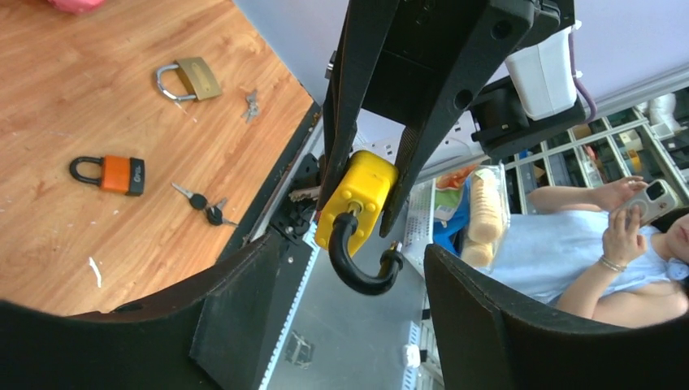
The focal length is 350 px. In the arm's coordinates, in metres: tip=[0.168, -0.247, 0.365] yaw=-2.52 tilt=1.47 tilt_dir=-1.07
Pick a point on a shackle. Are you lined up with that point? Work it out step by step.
Shackle: at (357, 272)
Going straight down, the gripper lands at: (349, 242)
Gap right in the image: about -0.004 m
Gap up in the image: about -0.017 m
Image right, in the arm's axes = (cos(yaw), sin(yaw)) = (cos(-2.52), sin(-2.52)) = (-0.813, -0.582)
Image up, in the arm's axes = (-sin(yaw), cos(yaw)) = (0.582, -0.813)
Move = gap right * image right + gap up * image up = -0.004 * (-0.813, -0.582) + (-0.017) * (0.582, -0.813) = (-0.007, 0.016) m
Target = tip + move = (0.168, -0.247) + (-0.007, 0.016) = (0.161, -0.231) m
Distance to move = sqrt((-0.007)^2 + 0.016^2) = 0.017 m
Lined up (within 0.02 m)? 0.017 < 0.02, so yes
